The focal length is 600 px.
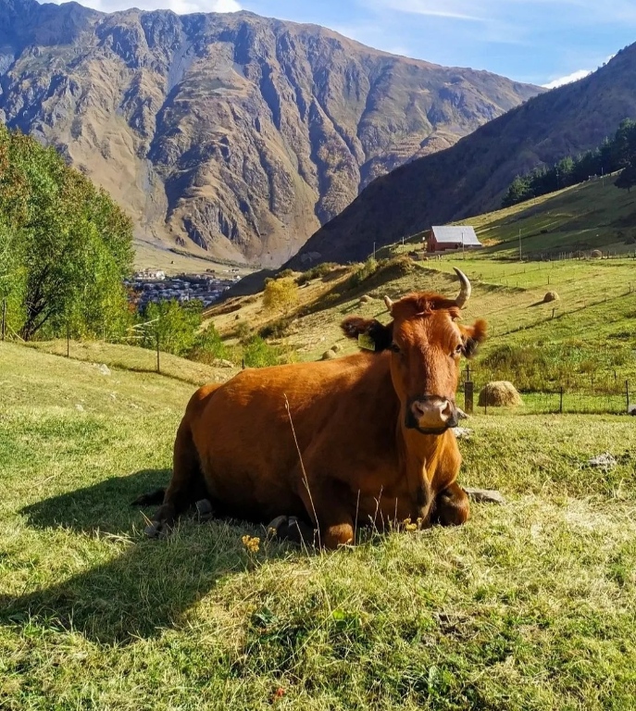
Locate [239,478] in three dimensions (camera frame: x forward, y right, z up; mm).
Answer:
(8055, -1053, -1642)

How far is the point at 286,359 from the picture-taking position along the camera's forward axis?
5191cm

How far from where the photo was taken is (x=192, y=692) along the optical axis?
4.29 metres

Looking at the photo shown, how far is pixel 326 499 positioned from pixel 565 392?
90.1ft

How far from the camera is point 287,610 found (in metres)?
5.04

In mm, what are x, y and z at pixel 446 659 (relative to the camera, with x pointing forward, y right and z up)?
(4426, 946, -2236)

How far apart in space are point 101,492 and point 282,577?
515 centimetres

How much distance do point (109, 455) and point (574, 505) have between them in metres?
8.66

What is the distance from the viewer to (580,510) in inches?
311

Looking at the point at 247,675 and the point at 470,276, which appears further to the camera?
the point at 470,276

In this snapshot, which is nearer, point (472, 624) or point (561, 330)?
point (472, 624)

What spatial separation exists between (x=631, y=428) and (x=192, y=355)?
37969mm

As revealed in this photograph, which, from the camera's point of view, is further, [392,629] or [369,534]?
[369,534]

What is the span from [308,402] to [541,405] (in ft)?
71.5

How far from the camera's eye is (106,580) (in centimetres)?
577

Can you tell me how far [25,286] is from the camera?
44.6 m

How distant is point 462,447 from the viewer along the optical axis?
36.2 ft

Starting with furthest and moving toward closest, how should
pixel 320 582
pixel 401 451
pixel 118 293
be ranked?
pixel 118 293 → pixel 401 451 → pixel 320 582

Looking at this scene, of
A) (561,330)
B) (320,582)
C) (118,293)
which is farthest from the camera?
(118,293)

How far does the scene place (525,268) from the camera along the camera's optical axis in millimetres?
68375

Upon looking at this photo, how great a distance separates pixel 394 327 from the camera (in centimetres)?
625

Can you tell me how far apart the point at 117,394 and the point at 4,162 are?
2074 centimetres

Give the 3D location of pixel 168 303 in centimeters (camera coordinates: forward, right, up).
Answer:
(5072, -1256, 441)
